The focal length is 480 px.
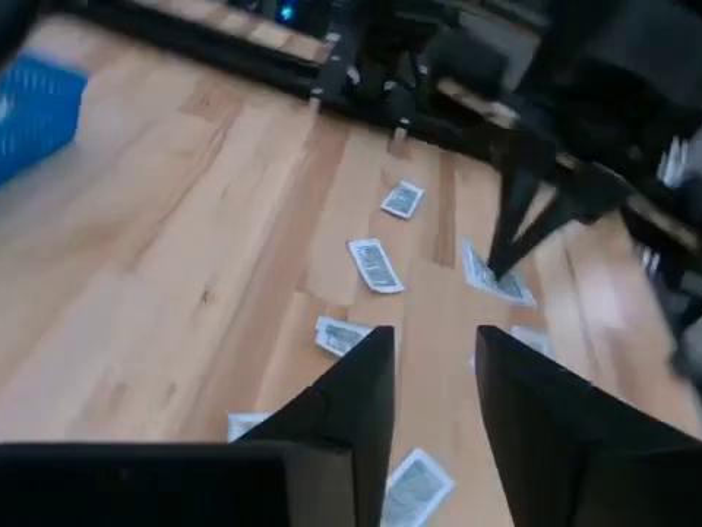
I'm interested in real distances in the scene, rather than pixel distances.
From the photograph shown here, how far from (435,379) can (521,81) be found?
20.7 cm

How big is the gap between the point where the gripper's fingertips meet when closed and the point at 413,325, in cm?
26.7

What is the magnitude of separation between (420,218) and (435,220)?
0.016m

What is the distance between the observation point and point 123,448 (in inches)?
1.44

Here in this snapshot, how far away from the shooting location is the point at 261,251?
38.8 centimetres

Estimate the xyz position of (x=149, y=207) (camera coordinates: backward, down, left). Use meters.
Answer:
(-0.393, -0.045, 0.159)

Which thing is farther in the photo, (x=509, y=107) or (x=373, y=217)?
(x=373, y=217)

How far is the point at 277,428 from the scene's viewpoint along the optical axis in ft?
0.205

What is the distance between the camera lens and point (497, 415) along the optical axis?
87 millimetres

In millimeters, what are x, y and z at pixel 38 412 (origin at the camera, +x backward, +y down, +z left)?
(-268, 80, 167)

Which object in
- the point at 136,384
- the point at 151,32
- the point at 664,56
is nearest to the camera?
the point at 664,56

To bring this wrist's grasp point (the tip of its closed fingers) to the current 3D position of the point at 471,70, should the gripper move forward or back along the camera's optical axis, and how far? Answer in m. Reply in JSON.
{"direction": "forward", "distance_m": 0.133}

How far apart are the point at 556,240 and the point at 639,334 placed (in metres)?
0.130

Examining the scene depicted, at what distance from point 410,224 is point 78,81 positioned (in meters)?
0.299

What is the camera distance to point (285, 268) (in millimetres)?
381

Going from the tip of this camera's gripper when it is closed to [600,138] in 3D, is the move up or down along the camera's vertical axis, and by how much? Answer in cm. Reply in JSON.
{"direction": "up", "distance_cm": 8.5}

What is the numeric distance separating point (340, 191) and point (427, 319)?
0.540 ft

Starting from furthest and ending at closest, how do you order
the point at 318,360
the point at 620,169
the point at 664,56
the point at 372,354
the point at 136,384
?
the point at 318,360, the point at 136,384, the point at 620,169, the point at 664,56, the point at 372,354

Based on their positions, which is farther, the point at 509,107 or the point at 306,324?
the point at 306,324

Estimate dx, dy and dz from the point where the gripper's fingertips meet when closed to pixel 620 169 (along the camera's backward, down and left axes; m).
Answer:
(-0.125, -0.069, -0.120)

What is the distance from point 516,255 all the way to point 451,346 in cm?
14.3

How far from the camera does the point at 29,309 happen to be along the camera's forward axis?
1.012 feet

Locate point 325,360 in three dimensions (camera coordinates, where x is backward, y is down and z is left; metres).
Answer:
(-0.331, 0.067, 0.017)

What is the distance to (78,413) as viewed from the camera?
27.1 cm

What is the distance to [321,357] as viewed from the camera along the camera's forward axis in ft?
1.088

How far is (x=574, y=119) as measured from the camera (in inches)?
9.23

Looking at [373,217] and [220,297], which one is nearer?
[220,297]
